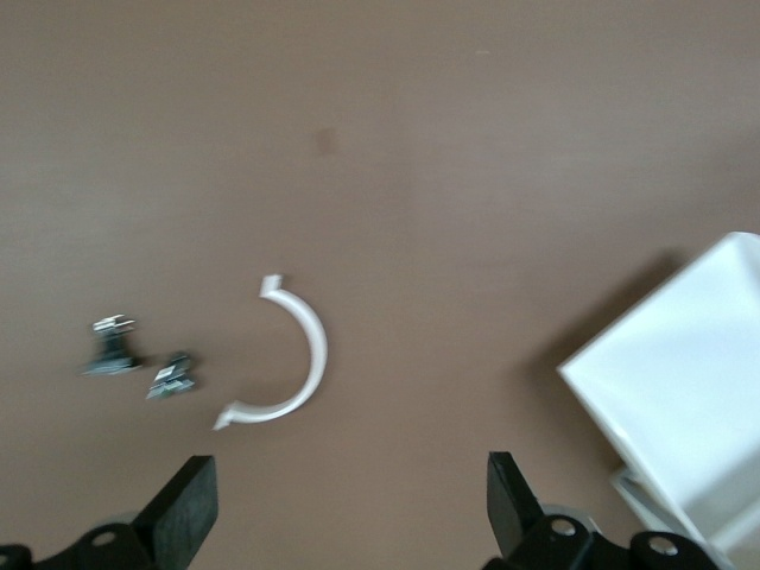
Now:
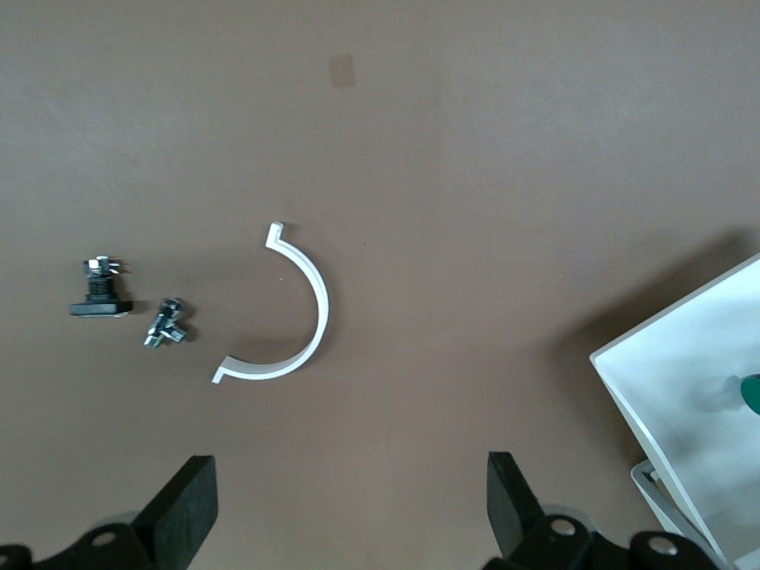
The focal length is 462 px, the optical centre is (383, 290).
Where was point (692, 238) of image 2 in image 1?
[634, 260]
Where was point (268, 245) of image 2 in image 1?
[264, 295]
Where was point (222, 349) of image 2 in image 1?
[227, 395]
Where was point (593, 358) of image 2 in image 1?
[559, 368]
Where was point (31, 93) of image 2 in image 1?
[49, 177]
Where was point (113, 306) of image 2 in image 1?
[122, 363]
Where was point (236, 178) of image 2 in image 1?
[234, 238]
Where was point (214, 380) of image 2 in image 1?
[220, 426]
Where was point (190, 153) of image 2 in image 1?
[192, 219]
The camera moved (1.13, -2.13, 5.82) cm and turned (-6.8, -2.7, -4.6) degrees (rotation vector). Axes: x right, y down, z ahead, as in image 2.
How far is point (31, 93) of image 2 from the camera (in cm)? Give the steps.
Same point in image 1: (49, 177)
Lens distortion: small
Without the rotation = (49, 177) rotated by (6.8, 2.7, 4.6) degrees = (81, 95)
Disparity in x = 81 − 31 = 50 px
Pixels from centre = 81 − 383 = -302 px
Depth = (focal length × move right − pixels from centre × move ahead) / disparity = (462 × 1.13 − (-302) × 5.82) / 50 = (522.06 − (-1757.64)) / 50 = 2279.7 / 50 = 45.6 cm
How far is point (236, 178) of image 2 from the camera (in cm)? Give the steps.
Same point in image 1: (234, 238)
Lens distortion: small
Without the rotation = (234, 238) rotated by (6.8, 2.7, 4.6) degrees = (262, 171)
Disparity in x = 262 − 236 = 26 px
Pixels from centre = 262 − 383 = -121 px
Depth = (focal length × move right − pixels from centre × move ahead) / disparity = (462 × 1.13 − (-121) × 5.82) / 26 = (522.06 − (-704.22)) / 26 = 1226.28 / 26 = 47.2 cm
